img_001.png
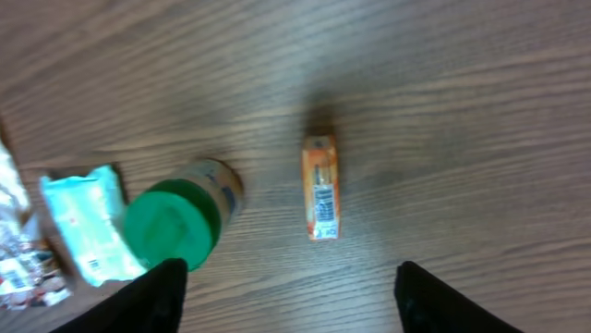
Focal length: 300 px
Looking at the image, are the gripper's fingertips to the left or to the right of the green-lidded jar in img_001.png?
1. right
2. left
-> 1
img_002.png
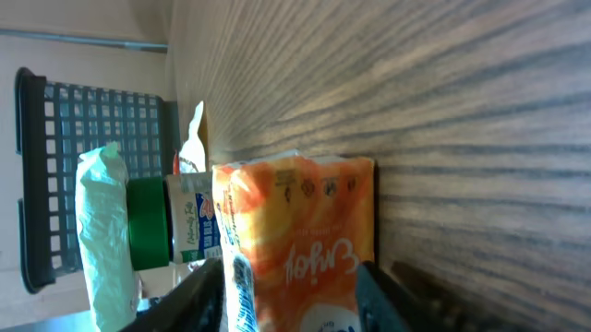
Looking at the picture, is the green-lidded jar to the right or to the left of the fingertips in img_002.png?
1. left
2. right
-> 1
